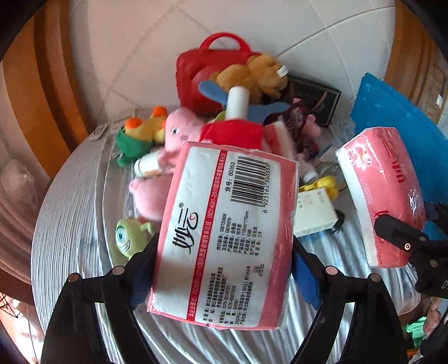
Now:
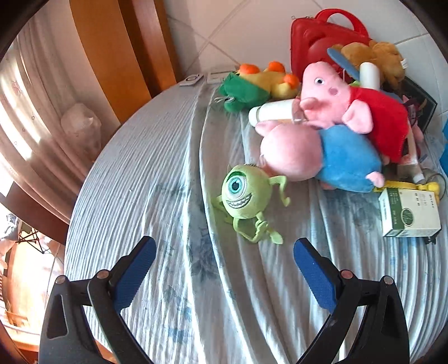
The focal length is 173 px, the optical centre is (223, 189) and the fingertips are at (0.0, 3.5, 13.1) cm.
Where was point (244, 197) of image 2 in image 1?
[126, 243]
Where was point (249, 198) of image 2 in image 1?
[129, 243]
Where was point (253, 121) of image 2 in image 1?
[137, 172]
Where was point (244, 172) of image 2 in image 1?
[123, 225]
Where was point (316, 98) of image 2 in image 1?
[168, 150]
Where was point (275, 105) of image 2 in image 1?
[148, 158]
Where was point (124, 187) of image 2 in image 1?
[60, 245]
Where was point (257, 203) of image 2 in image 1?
[136, 245]
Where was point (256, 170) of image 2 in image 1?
[131, 221]
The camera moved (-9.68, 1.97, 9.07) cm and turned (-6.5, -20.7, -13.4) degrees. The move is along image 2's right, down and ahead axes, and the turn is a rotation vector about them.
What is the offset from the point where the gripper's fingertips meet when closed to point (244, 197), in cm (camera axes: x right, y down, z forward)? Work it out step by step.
In image 1: (126, 243)
Lens distortion: too large to triangulate
Depth ≈ 19.4 cm
Right of the camera = (x - centre x) × depth / focal length = (244 - 223) × 19.4 / 173 = 2.4 cm
Down from the camera = (y - centre y) × depth / focal length = (197 - 189) × 19.4 / 173 = 0.9 cm
Offset = (right, down, depth) - fingertips = (2.4, 0.9, 19.4) - (0.0, 3.5, 13.1) = (2.4, -2.6, 6.3) cm
Between the fingers? no
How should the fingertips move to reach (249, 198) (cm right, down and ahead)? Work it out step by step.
In image 1: (129, 243)
Lens distortion: too large to triangulate
Depth ≈ 19.3 cm
Right of the camera = (x - centre x) × depth / focal length = (249 - 223) × 19.3 / 173 = 2.9 cm
Down from the camera = (y - centre y) × depth / focal length = (198 - 189) × 19.3 / 173 = 1.0 cm
Offset = (right, down, depth) - fingertips = (2.9, 1.0, 19.3) - (0.0, 3.5, 13.1) = (2.9, -2.5, 6.2) cm
Between the fingers? no
